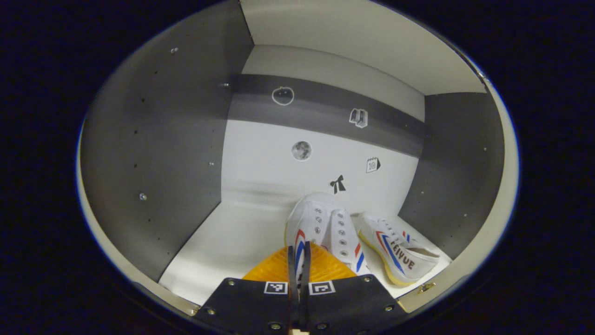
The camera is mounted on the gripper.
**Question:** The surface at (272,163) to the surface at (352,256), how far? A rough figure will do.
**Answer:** About 0.26 m.

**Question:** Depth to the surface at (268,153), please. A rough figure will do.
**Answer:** About 0.32 m.

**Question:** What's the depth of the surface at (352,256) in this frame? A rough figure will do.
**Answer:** About 0.12 m.

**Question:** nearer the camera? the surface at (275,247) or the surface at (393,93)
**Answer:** The surface at (275,247).

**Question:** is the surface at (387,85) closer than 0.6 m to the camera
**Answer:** Yep.

